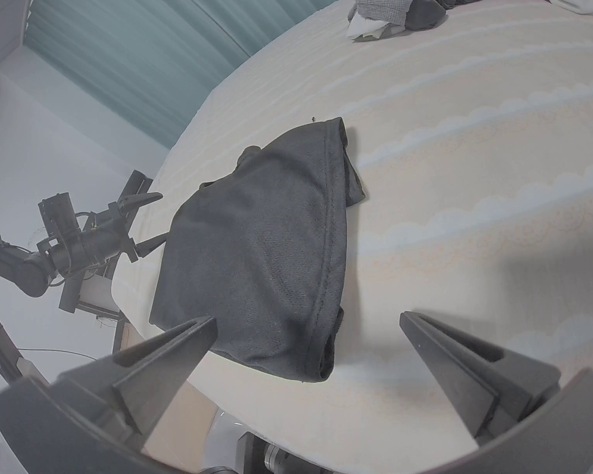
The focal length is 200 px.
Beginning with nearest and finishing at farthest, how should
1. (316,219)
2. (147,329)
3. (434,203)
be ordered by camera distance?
(434,203)
(316,219)
(147,329)

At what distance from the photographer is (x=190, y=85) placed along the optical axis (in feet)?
4.499

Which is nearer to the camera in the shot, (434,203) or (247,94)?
(434,203)

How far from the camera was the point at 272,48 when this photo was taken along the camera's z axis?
0.674 m

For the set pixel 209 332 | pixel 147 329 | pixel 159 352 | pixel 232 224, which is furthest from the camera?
pixel 147 329

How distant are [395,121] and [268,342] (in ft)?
0.659

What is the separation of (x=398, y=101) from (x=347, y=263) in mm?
161

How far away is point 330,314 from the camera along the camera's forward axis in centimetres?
11.6

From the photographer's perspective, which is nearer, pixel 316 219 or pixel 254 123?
pixel 316 219

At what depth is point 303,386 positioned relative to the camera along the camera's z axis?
4.63 inches

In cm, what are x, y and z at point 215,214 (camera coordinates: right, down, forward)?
(-9.4, -2.4, 22.4)

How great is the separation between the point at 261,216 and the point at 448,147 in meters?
0.160

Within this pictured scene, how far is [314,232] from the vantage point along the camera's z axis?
0.466ft

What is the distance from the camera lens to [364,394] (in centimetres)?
9.5

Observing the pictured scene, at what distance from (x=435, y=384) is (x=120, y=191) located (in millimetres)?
2627

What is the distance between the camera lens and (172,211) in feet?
1.443

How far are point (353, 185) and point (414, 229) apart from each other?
0.056 metres

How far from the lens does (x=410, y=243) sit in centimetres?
11.3

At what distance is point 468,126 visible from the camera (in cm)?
10.6

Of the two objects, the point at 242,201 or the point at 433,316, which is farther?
the point at 242,201

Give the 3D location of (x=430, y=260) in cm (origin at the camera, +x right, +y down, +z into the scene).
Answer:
(7.6, 1.5, 10.2)

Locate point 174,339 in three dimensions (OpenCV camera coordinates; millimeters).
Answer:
(-48, 41, 68)

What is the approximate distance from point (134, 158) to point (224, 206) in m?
2.516
